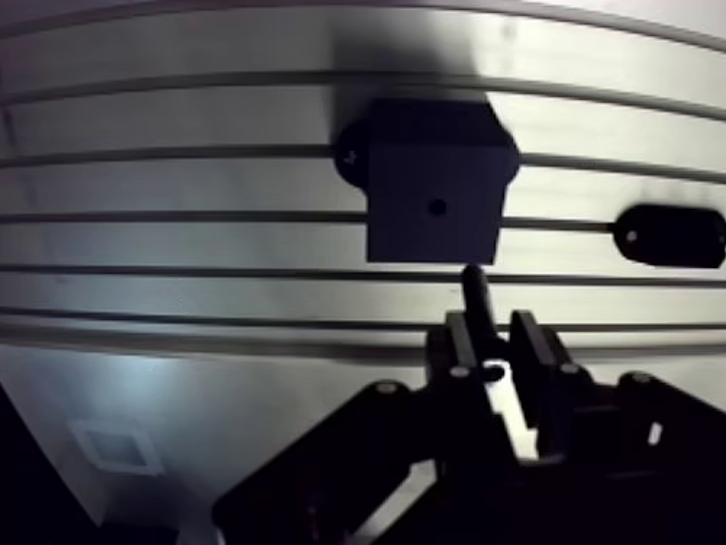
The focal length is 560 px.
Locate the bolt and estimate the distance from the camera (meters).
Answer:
[476, 290], 0.196 meters

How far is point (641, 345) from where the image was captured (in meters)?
0.453

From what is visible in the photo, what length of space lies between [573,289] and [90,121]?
37.8cm

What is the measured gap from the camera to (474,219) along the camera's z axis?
29.9 centimetres

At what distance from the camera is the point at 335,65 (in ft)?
1.040

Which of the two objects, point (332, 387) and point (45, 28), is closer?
point (45, 28)

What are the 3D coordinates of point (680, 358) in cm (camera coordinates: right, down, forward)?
(29.2, 8.0, 44.9)

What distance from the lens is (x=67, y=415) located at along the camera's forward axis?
1.679ft

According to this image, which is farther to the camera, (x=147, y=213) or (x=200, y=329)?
(x=200, y=329)

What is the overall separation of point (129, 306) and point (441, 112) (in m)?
0.296

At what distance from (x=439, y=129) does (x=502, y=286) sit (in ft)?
0.543

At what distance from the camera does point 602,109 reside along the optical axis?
0.325 metres

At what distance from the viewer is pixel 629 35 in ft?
0.962

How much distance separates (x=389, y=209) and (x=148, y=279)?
0.738ft

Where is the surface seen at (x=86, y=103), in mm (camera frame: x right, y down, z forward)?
(-187, -113, 329)

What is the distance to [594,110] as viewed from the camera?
1.071 ft

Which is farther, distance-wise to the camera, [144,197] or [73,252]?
[73,252]

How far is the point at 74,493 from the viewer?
2.019 ft
